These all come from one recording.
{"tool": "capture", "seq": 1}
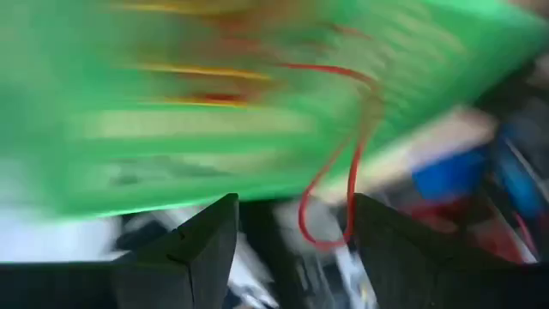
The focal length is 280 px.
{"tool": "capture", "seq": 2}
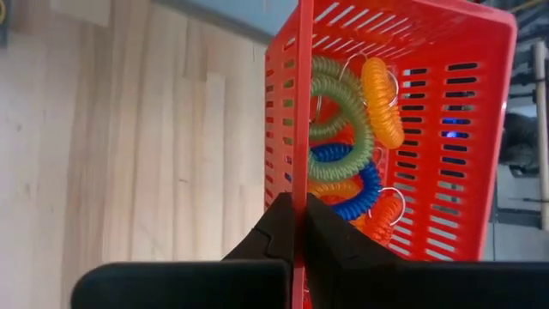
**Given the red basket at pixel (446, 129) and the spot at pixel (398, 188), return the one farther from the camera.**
spot at pixel (398, 188)

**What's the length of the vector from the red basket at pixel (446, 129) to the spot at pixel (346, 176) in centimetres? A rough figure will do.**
7

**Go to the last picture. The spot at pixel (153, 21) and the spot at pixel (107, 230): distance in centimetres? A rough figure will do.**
20

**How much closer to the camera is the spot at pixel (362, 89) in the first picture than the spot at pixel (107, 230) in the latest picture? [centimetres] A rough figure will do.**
4

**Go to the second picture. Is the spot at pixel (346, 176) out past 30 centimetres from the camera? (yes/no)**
No.

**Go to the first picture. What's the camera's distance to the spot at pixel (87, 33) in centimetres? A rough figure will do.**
11

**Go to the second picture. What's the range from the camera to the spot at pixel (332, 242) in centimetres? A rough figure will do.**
7

